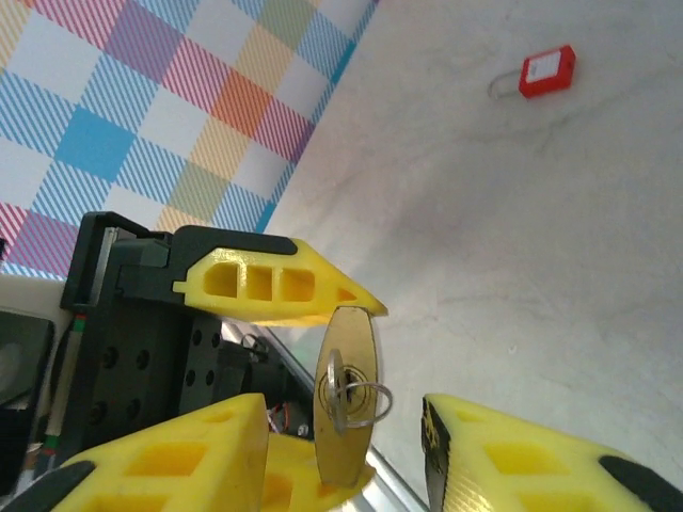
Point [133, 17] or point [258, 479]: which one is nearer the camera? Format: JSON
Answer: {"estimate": "point [258, 479]"}
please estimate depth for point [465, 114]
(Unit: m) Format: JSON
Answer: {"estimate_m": 0.502}
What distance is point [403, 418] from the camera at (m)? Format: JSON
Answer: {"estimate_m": 0.427}
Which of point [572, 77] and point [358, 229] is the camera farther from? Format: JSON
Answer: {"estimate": "point [358, 229]"}
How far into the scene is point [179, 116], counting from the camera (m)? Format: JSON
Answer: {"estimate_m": 0.691}
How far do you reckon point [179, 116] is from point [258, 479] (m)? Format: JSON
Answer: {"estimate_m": 0.710}
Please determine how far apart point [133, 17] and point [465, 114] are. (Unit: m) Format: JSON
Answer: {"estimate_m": 0.504}
